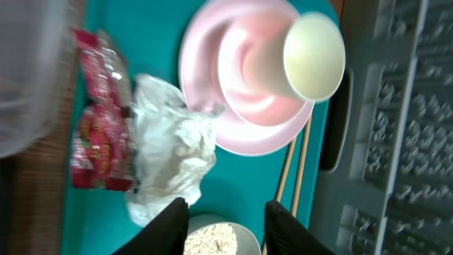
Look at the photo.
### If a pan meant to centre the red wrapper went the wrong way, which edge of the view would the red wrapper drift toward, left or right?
Left.

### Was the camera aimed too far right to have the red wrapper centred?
Yes.

